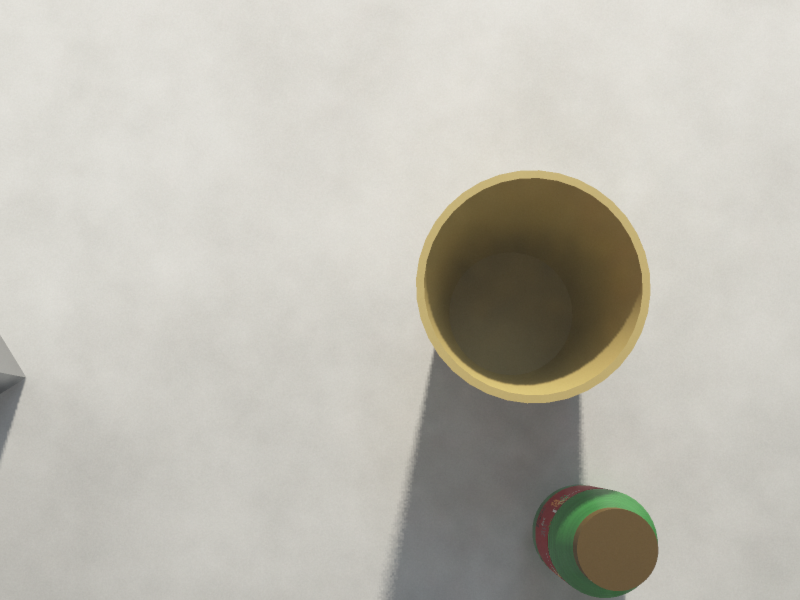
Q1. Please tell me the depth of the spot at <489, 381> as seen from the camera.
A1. approximately 56.4 centimeters

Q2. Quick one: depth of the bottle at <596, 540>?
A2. approximately 53.0 centimeters

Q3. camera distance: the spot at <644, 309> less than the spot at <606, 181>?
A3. yes

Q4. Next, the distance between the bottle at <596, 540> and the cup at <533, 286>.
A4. approximately 15.4 centimeters

